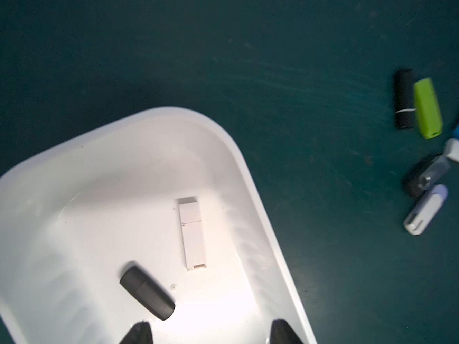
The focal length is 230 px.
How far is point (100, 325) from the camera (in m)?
0.193
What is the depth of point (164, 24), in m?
0.197
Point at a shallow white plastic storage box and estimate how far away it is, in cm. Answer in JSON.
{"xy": [77, 215], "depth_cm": 18.8}
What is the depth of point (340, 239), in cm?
23.5
